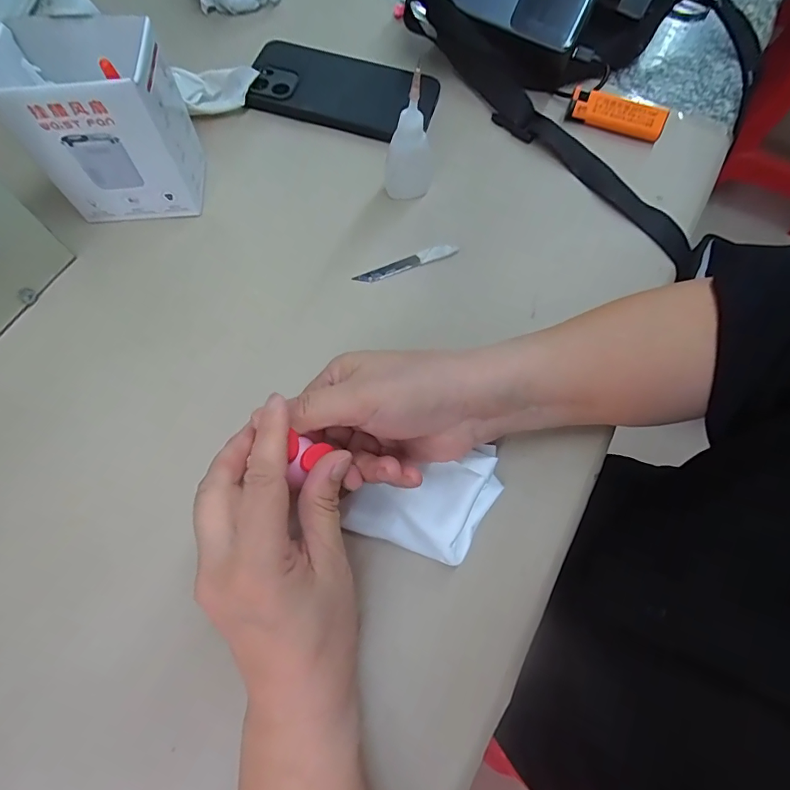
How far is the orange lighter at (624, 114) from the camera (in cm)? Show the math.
Edge pixels: (570, 102), (663, 127)
Real size across the view ≈ 8.2 cm
Size in the image = sqrt((663 - 570)^2 + (127 - 102)^2) = 96 px
Focal length ≈ 440 px
Distance from the camera = focal length * real size / size in the image = 440 * 8.2 / 96 = 37.6 cm
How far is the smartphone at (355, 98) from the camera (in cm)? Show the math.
Edge pixels: (251, 66), (434, 109)
Real size across the view ≈ 16.3 cm
Size in the image = sqrt((434 - 251)^2 + (109 - 66)^2) = 188 px
Distance from the camera = focal length * real size / size in the image = 440 * 16.3 / 188 = 38.1 cm
